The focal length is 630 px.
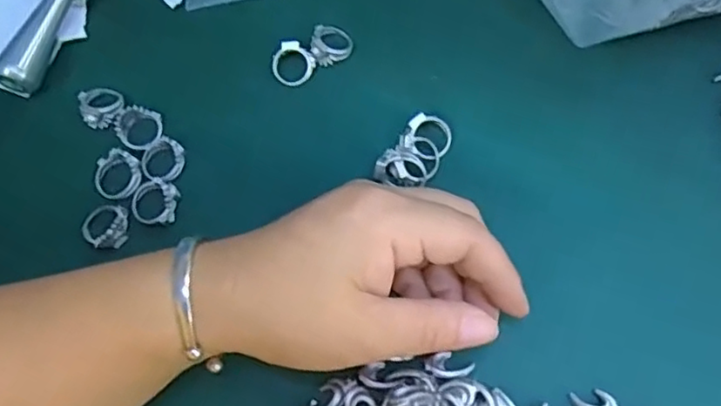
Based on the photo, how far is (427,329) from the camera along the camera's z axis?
0.758 ft

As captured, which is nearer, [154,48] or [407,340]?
[407,340]

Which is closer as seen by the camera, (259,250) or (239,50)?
(259,250)

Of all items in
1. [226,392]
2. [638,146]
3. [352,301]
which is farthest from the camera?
[638,146]

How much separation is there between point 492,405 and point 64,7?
0.959 ft

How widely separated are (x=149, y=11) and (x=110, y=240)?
0.422ft

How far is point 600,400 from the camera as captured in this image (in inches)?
10.02

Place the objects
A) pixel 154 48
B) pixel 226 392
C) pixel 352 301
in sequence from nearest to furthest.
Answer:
pixel 352 301 < pixel 226 392 < pixel 154 48

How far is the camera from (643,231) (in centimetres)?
29.8

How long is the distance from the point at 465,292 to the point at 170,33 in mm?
210

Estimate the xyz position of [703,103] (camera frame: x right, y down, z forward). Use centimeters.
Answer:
(16.5, -4.8, 29.9)

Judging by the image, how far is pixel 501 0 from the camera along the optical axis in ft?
1.037

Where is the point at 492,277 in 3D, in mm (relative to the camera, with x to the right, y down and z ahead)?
(51, 29, 241)

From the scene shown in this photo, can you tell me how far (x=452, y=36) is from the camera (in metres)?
0.319

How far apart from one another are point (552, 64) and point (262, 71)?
148 millimetres

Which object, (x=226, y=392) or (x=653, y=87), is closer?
(x=226, y=392)

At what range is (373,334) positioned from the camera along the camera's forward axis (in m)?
0.227

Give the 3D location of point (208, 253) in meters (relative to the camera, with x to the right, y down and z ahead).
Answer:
(-0.057, 0.019, 0.237)

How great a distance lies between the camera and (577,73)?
1.032ft

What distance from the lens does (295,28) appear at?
0.326m

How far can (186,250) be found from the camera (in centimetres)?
23.9

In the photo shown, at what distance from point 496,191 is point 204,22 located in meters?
0.181

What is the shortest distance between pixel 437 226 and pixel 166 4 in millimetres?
208
